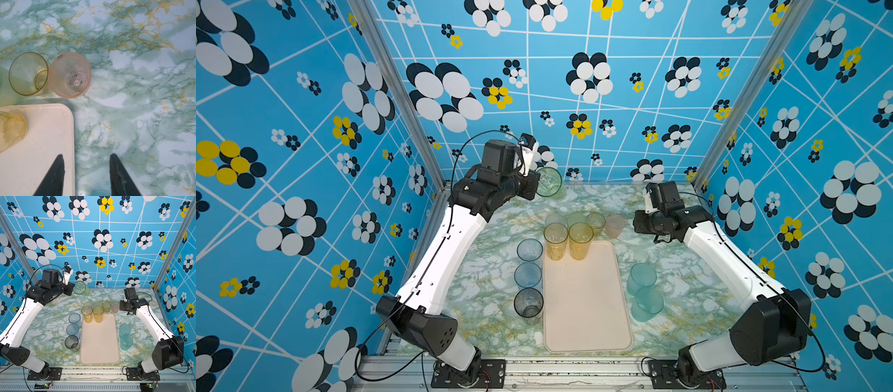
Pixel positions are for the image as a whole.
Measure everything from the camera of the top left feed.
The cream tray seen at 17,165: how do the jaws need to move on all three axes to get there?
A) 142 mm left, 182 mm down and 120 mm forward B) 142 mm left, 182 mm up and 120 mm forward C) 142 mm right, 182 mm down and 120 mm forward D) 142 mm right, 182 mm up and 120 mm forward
A
